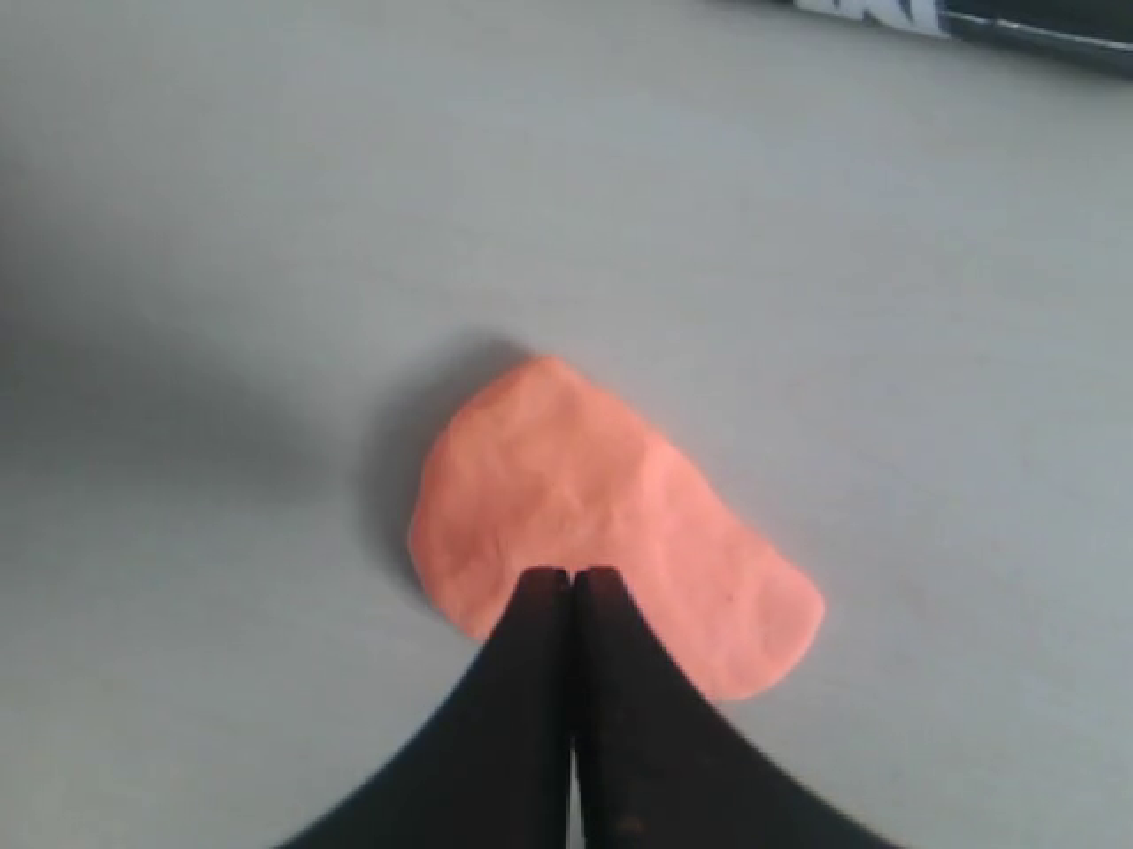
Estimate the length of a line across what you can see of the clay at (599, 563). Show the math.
True size ≈ 7.0 cm
Endpoints: (443, 433), (754, 692)
Apparent size = sqrt((754 - 443)^2 + (692 - 433)^2) = 405 px
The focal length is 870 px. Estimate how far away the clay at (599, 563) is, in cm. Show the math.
Distance from the camera = focal length * true size / apparent size = 870 * 7.0 / 405 = 15.0 cm
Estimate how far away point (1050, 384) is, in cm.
14.7
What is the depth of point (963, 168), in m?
0.145
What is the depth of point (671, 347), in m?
0.152
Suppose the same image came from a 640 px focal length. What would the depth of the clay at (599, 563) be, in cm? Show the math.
Distance from the camera = focal length * true size / apparent size = 640 * 7.0 / 405 = 11.1 cm
